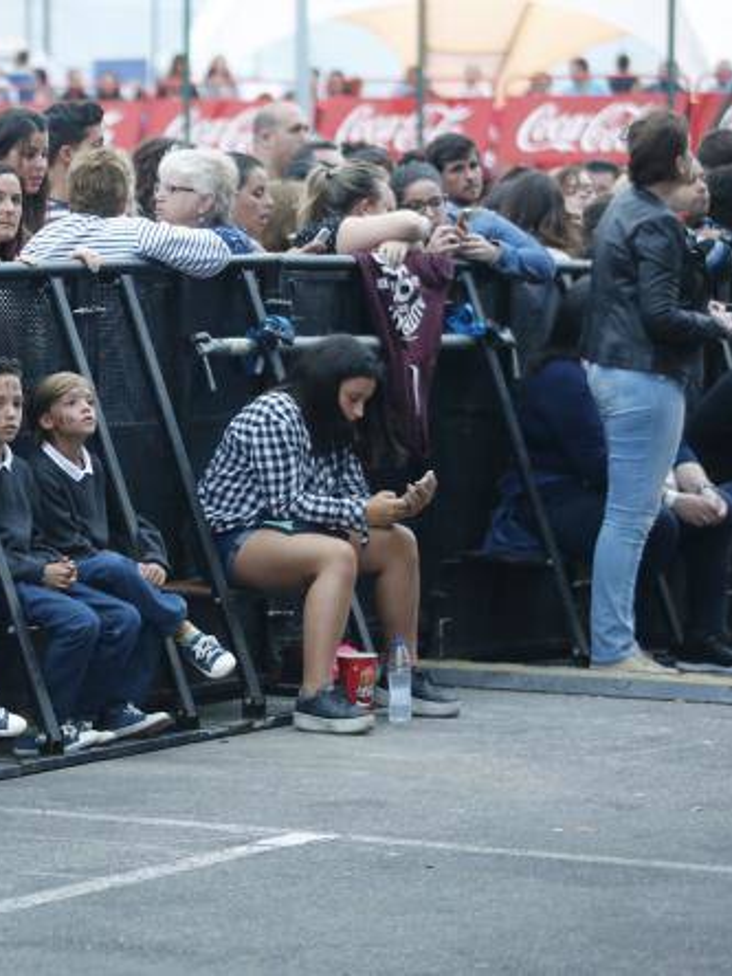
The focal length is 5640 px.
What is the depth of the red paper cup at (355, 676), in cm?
2043.1
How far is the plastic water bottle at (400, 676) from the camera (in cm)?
2040.1
